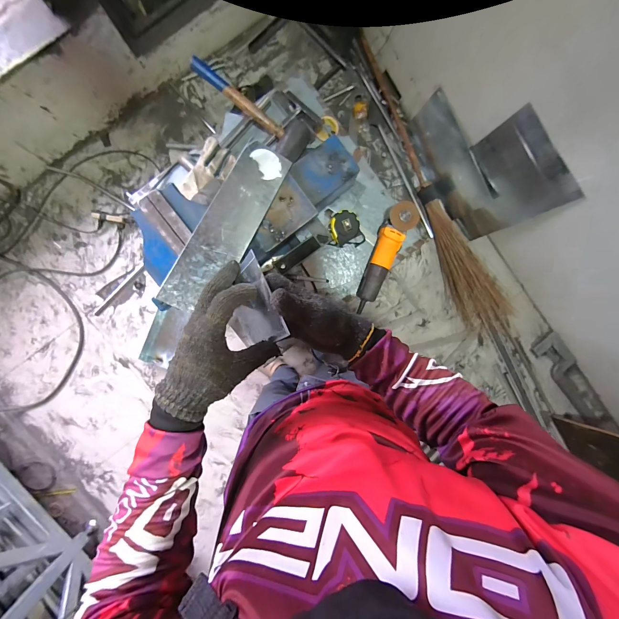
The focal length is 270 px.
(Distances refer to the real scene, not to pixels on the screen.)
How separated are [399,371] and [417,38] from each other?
1.37 meters

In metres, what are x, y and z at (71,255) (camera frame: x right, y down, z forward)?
(-1.084, -0.247, 1.241)

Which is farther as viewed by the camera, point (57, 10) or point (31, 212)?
point (31, 212)

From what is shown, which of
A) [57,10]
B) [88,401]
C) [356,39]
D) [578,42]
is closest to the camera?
[578,42]

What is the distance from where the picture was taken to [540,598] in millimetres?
148

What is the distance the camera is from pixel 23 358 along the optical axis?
49.13 inches

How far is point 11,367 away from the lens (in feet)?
4.09

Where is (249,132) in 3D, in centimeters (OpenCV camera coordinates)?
(-16.8, -49.2, 75.6)

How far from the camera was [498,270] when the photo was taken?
1398mm

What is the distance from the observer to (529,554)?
0.538ft

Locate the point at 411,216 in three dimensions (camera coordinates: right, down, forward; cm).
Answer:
(26.3, -24.1, 70.2)

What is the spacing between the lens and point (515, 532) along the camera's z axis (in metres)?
0.18

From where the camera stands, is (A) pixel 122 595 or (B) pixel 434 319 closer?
(A) pixel 122 595

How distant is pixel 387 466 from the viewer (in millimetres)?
261

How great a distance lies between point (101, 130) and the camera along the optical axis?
1186mm

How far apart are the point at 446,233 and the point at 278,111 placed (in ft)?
3.03

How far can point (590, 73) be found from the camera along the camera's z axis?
702 millimetres

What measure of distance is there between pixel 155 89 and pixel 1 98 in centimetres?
52.0

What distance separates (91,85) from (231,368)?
1372 mm

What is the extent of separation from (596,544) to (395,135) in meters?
1.49

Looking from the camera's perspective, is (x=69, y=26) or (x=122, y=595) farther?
(x=69, y=26)

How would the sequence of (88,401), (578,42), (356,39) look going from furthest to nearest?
1. (88,401)
2. (356,39)
3. (578,42)

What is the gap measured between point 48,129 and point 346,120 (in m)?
1.22
